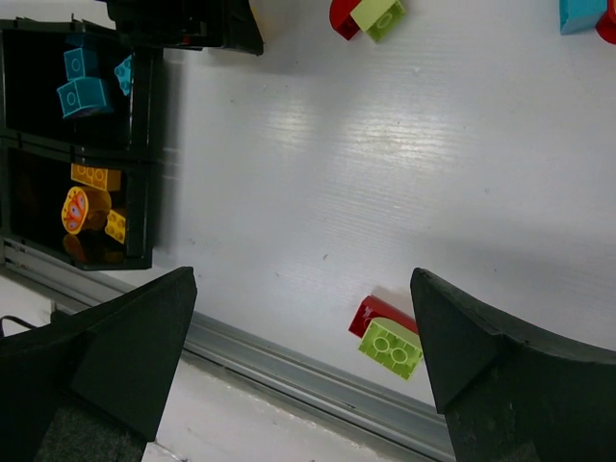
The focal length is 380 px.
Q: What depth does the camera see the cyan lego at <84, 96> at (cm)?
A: 40.3 centimetres from the camera.
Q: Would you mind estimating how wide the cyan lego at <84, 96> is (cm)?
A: Just about 3.8 centimetres.
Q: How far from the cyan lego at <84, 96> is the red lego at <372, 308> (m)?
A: Looks like 0.374 metres.
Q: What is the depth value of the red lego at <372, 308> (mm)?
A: Depth: 323 millimetres.
